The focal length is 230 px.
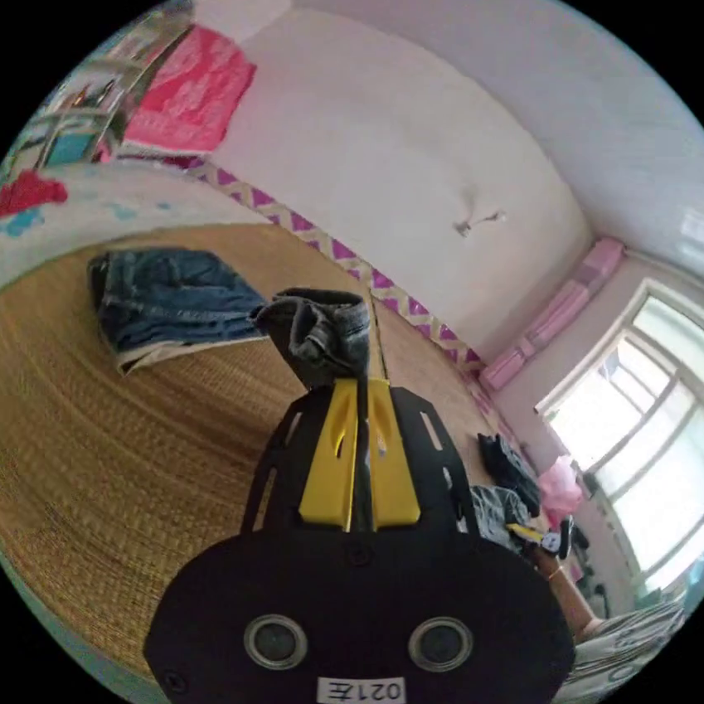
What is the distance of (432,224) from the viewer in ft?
8.84

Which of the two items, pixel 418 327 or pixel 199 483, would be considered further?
pixel 418 327

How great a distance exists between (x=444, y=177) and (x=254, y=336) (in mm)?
3064

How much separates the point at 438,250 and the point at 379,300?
1.07 meters

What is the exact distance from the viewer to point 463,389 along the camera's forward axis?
243.3 cm

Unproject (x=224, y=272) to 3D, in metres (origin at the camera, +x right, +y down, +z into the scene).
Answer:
(-0.482, -0.307, 0.788)

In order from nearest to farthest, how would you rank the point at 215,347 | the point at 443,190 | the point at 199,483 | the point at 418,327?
the point at 199,483, the point at 215,347, the point at 443,190, the point at 418,327

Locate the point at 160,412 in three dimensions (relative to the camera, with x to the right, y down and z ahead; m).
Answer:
(-0.427, 0.120, 0.404)

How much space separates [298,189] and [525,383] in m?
4.11

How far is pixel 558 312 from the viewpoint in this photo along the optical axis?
102.91 inches

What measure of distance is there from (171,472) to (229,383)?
293 mm

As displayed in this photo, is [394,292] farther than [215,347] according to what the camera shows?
Yes

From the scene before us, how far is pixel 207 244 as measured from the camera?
1.11m

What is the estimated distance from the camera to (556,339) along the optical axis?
269.4 centimetres

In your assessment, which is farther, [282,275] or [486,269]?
[486,269]

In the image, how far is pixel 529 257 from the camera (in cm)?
274.8

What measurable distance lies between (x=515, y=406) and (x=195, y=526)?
12.245 feet

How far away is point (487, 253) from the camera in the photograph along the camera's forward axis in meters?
2.81

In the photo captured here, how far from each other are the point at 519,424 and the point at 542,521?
68.91 inches

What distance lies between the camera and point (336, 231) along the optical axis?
2.78 meters

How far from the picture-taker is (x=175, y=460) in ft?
1.17

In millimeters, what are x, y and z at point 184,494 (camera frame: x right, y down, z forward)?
(-324, 257, 321)

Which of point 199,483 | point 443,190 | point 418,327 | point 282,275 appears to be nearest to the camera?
point 199,483
